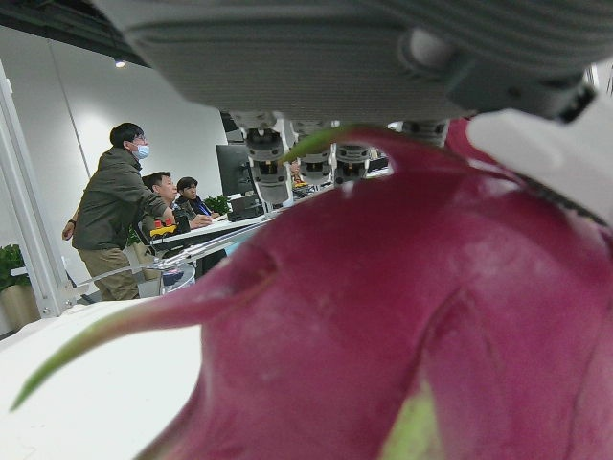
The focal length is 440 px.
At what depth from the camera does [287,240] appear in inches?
3.71

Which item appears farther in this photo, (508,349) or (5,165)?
(5,165)

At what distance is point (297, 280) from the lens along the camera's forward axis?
3.46 inches

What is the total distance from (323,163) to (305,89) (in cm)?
10.6

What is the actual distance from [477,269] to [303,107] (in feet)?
0.158

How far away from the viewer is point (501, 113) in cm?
7.9

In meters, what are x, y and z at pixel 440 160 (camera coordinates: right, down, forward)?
(0.030, -0.016, 0.101)

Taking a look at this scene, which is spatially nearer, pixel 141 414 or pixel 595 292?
pixel 595 292

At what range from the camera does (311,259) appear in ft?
0.294

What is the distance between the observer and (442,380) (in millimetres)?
79

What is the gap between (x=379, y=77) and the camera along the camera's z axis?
0.082 metres

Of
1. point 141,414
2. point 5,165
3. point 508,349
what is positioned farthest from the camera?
point 5,165

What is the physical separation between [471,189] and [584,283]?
0.028 metres

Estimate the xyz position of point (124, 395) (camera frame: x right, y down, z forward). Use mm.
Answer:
(-114, 104, 276)

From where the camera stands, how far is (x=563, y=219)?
0.088m

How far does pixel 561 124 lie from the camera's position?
0.077m

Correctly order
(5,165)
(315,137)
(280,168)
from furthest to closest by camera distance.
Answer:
1. (5,165)
2. (280,168)
3. (315,137)

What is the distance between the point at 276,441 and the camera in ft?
0.264

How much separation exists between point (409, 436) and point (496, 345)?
0.023 m

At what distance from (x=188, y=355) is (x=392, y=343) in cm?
26.7

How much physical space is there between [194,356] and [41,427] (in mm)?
97

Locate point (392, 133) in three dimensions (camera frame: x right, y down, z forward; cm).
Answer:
(2.0, -2.2, 10.4)

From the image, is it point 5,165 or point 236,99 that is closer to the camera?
point 236,99
